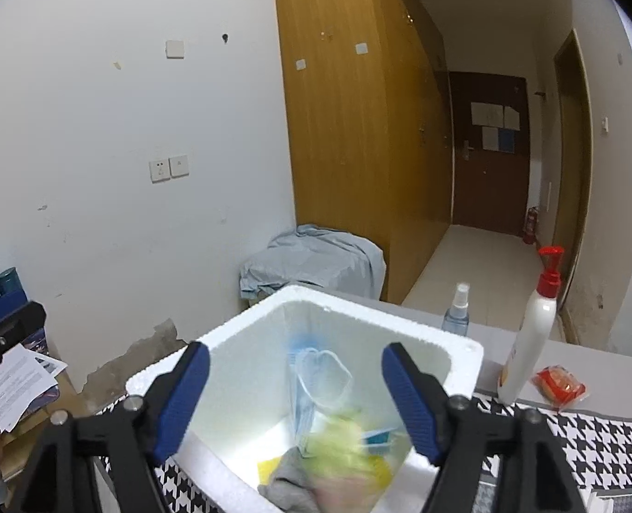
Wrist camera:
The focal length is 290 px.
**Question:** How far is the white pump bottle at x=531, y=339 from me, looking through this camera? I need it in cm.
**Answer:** Roughly 23.5 centimeters.

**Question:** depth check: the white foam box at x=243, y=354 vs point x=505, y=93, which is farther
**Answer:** Probably point x=505, y=93.

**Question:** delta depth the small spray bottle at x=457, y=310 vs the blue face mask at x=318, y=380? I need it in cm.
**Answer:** Looks like 9.2 centimeters.

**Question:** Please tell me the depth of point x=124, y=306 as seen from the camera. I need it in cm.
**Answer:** About 89.6 centimeters from the camera.

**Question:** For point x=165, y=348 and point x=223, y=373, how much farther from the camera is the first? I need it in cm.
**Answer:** by 88.4 centimeters

